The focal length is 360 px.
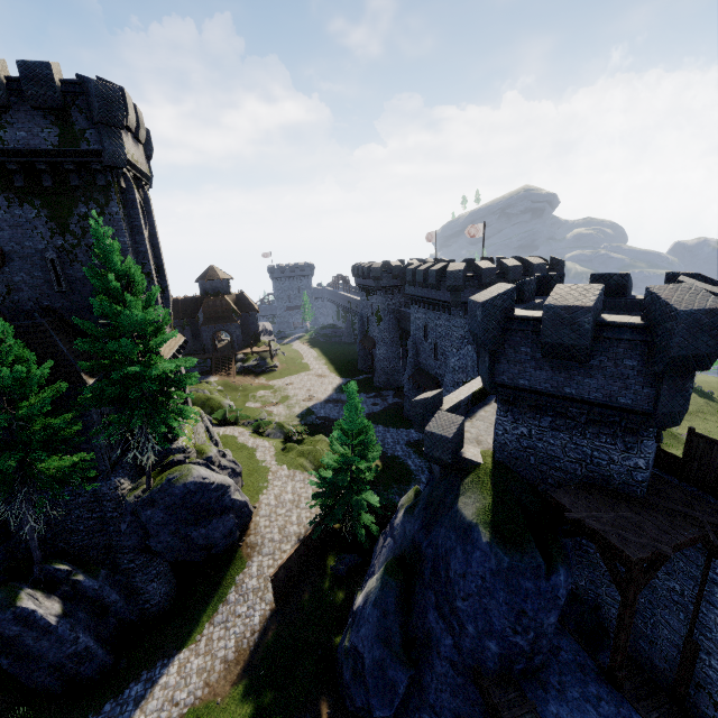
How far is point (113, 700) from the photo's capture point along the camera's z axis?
55.2ft

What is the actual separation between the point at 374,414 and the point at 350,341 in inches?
1502

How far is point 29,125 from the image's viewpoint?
680 inches

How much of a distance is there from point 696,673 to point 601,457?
7795mm

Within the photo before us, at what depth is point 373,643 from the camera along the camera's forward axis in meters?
15.1

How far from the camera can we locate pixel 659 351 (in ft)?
32.1

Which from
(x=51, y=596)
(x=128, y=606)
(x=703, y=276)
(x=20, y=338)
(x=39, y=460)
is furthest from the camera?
(x=128, y=606)

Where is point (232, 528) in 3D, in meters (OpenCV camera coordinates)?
(-7.73, 10.42, 22.00)

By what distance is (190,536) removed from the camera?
20.1 m

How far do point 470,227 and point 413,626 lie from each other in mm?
39034

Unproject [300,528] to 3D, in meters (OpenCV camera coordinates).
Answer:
(-3.92, 11.32, 23.91)

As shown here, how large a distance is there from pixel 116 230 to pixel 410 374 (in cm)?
2987

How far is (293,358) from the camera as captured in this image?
68.5 m

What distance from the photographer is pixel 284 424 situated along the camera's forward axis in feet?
119

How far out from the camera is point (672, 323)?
367 inches

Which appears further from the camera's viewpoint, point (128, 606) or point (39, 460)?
point (128, 606)

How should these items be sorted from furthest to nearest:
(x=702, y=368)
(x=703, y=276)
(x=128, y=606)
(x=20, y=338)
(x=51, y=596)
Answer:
(x=128, y=606) → (x=20, y=338) → (x=51, y=596) → (x=703, y=276) → (x=702, y=368)

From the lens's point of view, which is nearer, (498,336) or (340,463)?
(498,336)

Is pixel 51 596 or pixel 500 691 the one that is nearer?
pixel 500 691

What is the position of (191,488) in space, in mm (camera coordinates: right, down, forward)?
(-8942, 6909, 19141)

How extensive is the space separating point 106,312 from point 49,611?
14.0 m

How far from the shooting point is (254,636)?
60.8 ft

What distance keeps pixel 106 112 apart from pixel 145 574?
2452 cm
